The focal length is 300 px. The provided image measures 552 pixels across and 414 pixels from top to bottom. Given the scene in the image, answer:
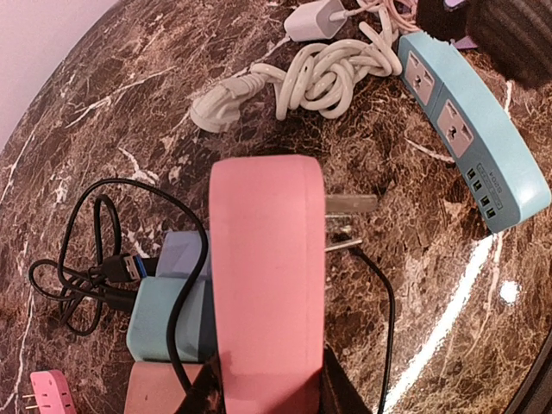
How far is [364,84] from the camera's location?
227mm

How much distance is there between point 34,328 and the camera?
0.243 metres

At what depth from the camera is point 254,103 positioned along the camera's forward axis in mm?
246

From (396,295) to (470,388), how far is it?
3.67 inches

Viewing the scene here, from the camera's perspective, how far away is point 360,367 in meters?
0.171

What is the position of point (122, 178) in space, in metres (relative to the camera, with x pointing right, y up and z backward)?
(-0.137, 0.027, -0.254)

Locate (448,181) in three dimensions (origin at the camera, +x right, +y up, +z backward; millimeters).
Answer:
(133, 20, -189)

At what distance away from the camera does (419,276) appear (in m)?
0.178

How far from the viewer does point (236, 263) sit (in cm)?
7.5

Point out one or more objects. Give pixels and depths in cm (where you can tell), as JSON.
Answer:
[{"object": "looped black USB cable", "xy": [78, 285]}, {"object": "teal cube", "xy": [165, 314], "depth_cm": 11.8}, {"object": "pink socket block", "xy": [267, 285], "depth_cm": 7.5}, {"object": "salmon block", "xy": [160, 387], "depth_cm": 9.6}, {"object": "lavender cube", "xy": [185, 254], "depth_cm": 15.4}]

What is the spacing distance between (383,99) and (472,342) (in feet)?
0.648

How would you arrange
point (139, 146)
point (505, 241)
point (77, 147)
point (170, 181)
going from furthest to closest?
point (77, 147) > point (139, 146) > point (170, 181) > point (505, 241)

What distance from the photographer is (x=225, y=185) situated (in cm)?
7.7

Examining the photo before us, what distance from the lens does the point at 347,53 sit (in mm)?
197

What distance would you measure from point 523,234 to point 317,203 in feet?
0.653

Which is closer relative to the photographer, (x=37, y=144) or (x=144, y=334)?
(x=144, y=334)

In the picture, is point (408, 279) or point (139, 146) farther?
point (139, 146)

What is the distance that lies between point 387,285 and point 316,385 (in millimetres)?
124
